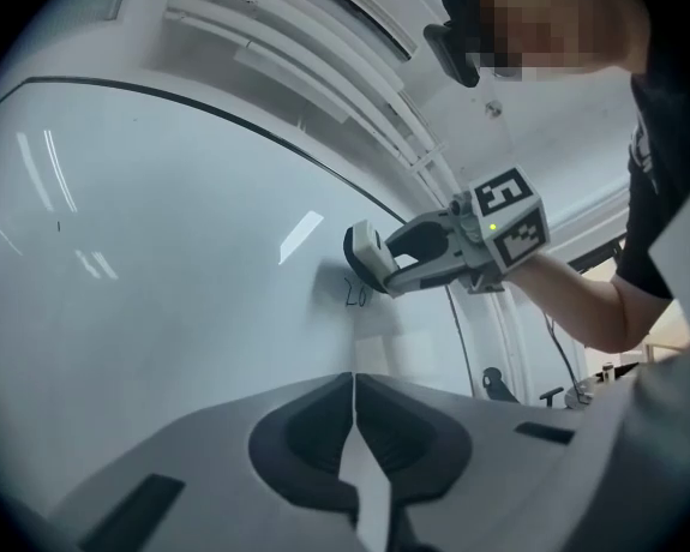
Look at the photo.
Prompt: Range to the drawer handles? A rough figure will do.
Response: drawer handles not visible

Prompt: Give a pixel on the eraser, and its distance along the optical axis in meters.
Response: (366, 253), 0.20m

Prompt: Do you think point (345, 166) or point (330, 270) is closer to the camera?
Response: point (330, 270)

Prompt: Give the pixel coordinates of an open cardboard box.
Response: not in the image

